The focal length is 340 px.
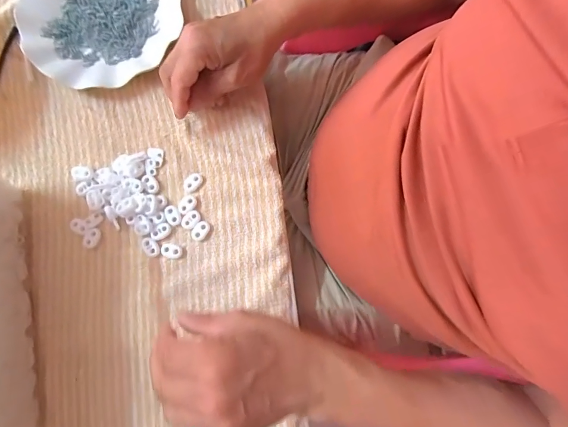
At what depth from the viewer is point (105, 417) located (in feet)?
1.131

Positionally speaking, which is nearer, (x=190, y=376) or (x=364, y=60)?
(x=190, y=376)

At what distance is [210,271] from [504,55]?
1.000ft

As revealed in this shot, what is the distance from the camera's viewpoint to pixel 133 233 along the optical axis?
365 millimetres

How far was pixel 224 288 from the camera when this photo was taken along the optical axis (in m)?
0.362

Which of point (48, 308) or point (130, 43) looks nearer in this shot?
point (48, 308)

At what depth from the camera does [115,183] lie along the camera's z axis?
0.359 m

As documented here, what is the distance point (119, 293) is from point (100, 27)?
12.06 inches

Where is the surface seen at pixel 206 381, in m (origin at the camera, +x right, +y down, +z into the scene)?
(-0.052, 0.110, 0.228)

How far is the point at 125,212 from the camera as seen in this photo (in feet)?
1.154

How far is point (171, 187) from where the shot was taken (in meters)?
0.373

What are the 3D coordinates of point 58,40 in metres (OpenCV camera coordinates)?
(-0.264, -0.201, 0.379)

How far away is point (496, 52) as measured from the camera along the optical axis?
230mm

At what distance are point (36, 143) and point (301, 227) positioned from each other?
32.3 cm

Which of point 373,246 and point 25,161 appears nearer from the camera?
point 373,246

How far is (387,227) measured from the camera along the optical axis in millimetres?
286

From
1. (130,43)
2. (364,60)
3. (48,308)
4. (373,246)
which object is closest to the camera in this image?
(373,246)

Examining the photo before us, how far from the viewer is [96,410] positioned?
0.345m

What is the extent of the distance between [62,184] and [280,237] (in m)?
0.252

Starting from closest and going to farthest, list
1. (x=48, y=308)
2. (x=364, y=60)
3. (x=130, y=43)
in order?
(x=48, y=308)
(x=130, y=43)
(x=364, y=60)

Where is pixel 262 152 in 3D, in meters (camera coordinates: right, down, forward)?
(-0.025, -0.069, 0.386)

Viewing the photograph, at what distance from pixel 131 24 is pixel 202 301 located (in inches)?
12.98

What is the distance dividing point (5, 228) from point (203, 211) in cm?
19.0
